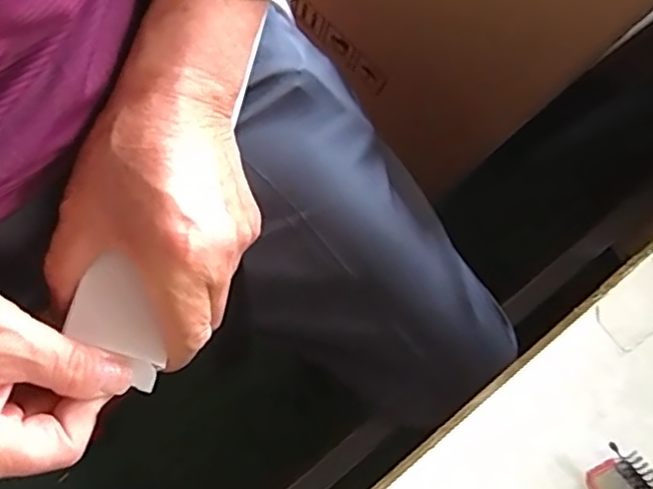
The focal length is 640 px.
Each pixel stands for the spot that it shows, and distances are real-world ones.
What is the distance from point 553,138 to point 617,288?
0.802m

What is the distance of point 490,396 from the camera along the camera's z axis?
0.942 ft

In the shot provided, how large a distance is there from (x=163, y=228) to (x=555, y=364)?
0.179m

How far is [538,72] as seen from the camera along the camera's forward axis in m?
0.585

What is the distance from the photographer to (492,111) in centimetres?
64.8

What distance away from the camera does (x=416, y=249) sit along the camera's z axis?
17.94 inches

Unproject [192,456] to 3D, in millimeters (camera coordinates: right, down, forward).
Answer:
(-171, 266, 782)

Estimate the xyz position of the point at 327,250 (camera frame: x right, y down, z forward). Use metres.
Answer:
(-0.002, 0.004, 0.425)

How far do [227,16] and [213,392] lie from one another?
1.946 ft

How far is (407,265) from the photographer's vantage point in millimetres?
448

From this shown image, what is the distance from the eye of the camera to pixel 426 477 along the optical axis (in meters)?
0.270

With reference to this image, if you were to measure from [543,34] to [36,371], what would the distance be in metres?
0.480

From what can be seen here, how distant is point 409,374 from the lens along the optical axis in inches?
17.95

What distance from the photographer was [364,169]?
1.473 ft

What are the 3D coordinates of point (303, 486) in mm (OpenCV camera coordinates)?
(-30, 284, 747)

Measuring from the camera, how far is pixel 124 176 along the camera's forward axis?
27.6 centimetres

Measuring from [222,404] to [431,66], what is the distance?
1.527 feet

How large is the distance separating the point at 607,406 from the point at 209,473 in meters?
0.586
